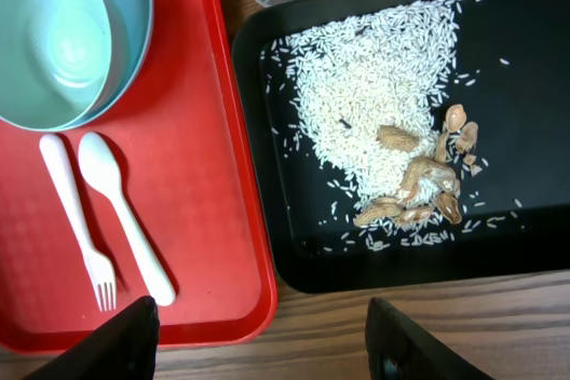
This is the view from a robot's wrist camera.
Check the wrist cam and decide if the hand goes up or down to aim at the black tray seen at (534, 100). up
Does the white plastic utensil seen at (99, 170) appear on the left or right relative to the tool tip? left
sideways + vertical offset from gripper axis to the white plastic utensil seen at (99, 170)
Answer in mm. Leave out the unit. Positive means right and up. [-131, -35]
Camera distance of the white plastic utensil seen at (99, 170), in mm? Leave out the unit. 282
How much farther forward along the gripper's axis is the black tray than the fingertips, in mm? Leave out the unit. 155
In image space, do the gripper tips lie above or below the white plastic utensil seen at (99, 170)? below
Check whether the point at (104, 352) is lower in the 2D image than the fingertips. yes
